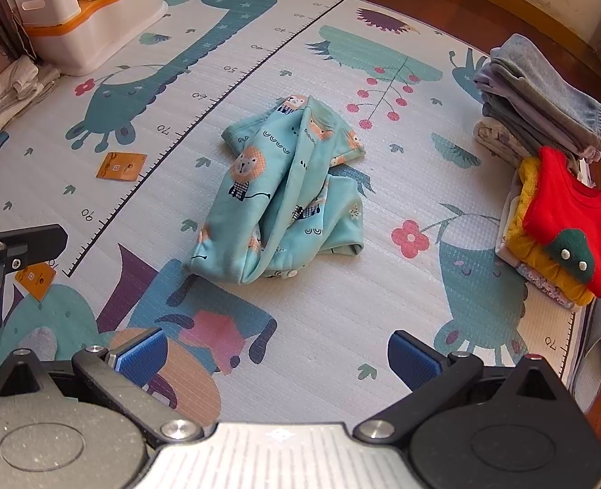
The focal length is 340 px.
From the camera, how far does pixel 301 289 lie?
1.463 ft

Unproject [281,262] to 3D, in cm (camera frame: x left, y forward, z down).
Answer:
(2.3, 42.0, 2.2)

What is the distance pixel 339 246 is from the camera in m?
0.46

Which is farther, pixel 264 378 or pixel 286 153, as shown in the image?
pixel 286 153

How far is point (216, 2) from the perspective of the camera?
0.79 metres

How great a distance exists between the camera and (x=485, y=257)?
48.2 centimetres

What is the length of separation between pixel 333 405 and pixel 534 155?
55.9cm

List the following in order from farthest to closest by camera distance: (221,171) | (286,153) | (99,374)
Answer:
(221,171)
(286,153)
(99,374)

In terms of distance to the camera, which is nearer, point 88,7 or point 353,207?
point 353,207

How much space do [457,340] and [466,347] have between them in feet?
0.06

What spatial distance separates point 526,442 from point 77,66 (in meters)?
0.95

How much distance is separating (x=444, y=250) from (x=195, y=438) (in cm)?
49.5

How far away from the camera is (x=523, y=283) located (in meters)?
0.47

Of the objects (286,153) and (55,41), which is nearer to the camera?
(286,153)

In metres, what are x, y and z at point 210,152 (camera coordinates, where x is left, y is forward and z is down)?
(0.148, 0.534, -0.153)

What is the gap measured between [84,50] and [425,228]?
2.760 feet

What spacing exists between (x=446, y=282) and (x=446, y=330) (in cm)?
7.1

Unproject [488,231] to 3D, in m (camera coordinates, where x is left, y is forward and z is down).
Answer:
(-0.317, 0.503, -0.023)

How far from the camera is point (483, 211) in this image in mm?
518

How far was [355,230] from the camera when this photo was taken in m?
0.46

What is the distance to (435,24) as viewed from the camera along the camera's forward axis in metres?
0.81

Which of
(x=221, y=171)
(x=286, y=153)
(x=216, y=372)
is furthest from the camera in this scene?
(x=221, y=171)

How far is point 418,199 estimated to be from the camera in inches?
20.43
